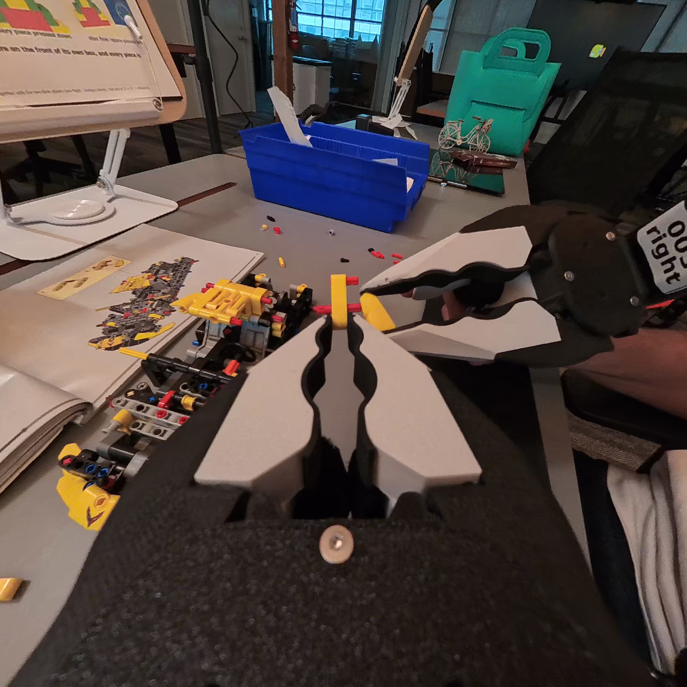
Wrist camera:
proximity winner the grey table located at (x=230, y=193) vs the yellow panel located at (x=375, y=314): the yellow panel
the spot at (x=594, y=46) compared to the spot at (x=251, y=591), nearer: the spot at (x=251, y=591)
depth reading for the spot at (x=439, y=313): 0.326m
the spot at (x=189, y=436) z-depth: 0.073m
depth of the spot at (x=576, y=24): 3.908m
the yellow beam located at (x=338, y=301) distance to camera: 0.151m
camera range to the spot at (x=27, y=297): 0.287m
